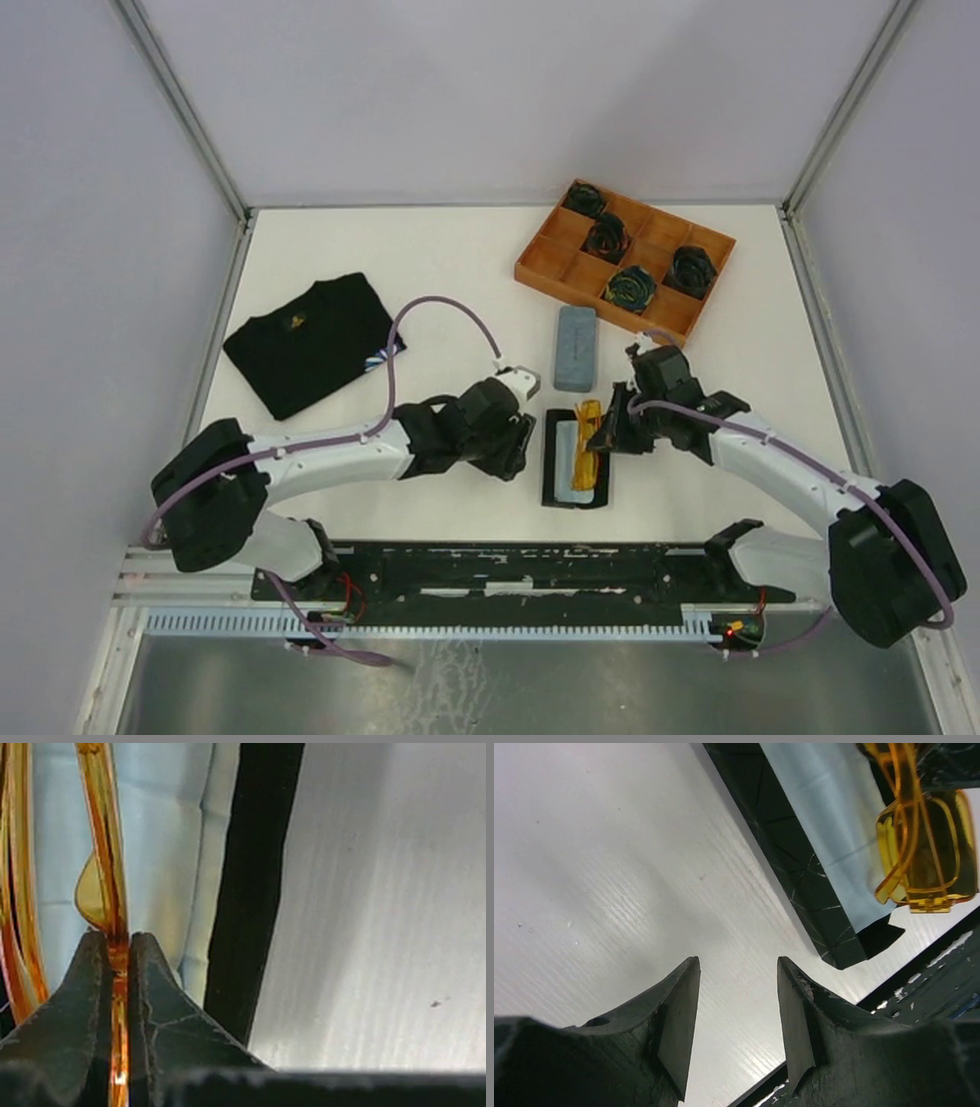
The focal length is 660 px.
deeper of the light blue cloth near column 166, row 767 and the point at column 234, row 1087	light blue cloth near column 166, row 767
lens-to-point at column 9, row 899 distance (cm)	13.0
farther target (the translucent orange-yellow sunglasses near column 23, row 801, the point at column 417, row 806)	point at column 417, row 806
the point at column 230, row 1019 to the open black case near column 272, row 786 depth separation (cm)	4.4
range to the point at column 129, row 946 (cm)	13.1
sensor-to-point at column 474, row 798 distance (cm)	15.5
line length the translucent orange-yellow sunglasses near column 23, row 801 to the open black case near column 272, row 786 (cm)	7.0
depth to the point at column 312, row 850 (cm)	17.6
